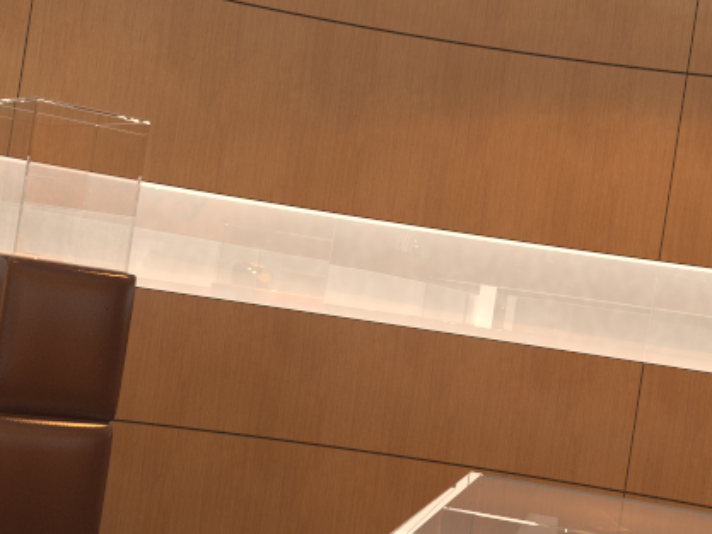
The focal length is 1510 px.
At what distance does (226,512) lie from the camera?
19.4ft

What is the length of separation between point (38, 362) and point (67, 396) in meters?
0.15

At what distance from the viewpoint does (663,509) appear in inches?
110

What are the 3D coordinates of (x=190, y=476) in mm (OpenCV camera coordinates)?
(-645, 817, 5865)

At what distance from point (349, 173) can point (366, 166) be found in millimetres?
74

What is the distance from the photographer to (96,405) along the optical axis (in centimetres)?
483

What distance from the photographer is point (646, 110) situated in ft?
19.7

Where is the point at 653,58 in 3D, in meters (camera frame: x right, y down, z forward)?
(1.17, -0.82, 6.02)

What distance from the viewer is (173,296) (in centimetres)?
582

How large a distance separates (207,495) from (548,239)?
1685mm

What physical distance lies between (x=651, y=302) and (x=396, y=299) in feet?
3.28

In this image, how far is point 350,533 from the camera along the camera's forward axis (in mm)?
6001

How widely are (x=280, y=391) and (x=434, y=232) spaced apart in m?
0.88

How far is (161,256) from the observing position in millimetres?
5807

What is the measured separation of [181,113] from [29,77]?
604mm

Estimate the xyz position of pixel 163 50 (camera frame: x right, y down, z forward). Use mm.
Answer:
(-736, -826, 5774)

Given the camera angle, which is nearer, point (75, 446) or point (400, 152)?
point (75, 446)

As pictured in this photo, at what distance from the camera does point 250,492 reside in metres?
5.93

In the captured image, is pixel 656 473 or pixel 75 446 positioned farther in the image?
pixel 656 473

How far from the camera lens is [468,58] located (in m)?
6.06

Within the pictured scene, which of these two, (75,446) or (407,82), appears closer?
(75,446)
